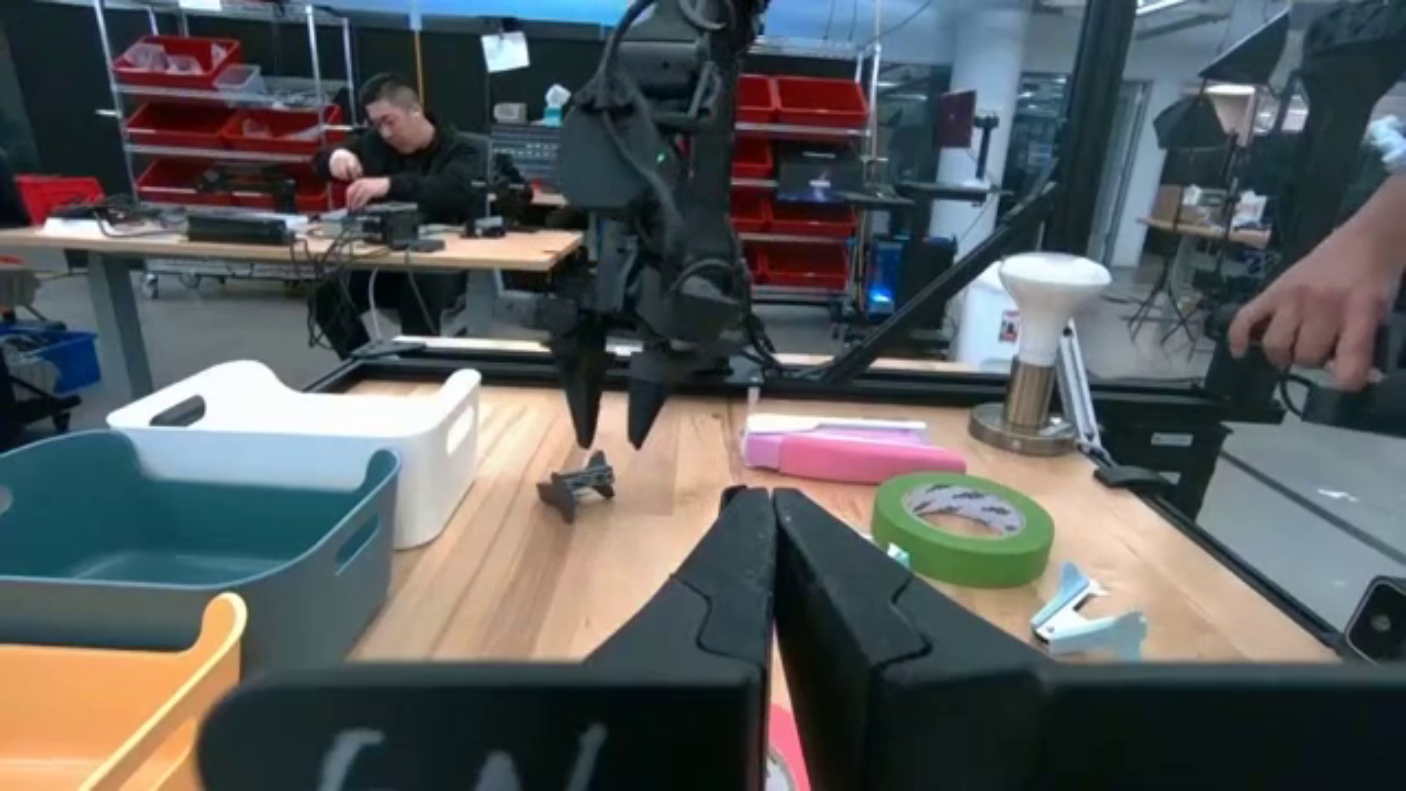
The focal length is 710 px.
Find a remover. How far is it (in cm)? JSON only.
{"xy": [583, 484], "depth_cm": 51.4}
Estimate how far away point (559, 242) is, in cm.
227.8
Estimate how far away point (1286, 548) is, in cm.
218.0
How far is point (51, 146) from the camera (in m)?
3.672
